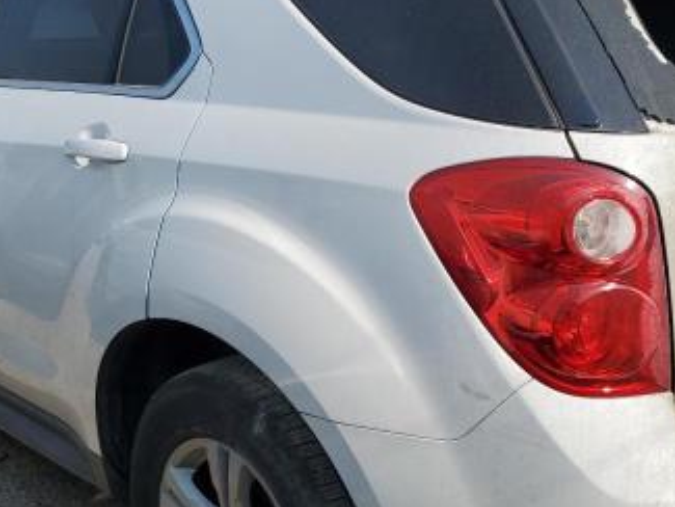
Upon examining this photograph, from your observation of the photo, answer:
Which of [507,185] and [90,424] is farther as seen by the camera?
[90,424]

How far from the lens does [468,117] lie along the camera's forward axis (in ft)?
5.91

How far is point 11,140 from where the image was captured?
278 centimetres

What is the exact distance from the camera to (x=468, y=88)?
182 cm

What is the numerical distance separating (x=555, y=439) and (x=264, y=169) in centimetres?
77

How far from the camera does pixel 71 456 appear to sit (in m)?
2.79

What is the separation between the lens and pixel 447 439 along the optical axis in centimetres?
175

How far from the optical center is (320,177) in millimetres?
1946

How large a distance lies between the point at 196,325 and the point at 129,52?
2.47ft

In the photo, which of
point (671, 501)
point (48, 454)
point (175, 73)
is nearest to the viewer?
point (671, 501)

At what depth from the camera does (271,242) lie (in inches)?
78.6

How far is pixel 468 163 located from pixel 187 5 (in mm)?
896

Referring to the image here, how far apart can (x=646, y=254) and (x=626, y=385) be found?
0.70ft

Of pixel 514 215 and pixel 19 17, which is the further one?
pixel 19 17

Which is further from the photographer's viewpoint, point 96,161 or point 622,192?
point 96,161

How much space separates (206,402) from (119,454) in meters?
0.59

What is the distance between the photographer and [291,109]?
6.78ft

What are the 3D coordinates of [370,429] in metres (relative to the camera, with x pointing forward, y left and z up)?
(1.84, -0.06, -0.31)

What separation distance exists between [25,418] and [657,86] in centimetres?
200

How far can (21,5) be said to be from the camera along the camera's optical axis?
3.03 metres

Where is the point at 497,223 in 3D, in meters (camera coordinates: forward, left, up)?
(1.72, -0.26, 0.05)

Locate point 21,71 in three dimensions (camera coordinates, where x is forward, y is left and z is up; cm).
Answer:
(293, 85, 49)

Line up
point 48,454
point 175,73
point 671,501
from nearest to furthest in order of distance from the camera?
point 671,501 → point 175,73 → point 48,454
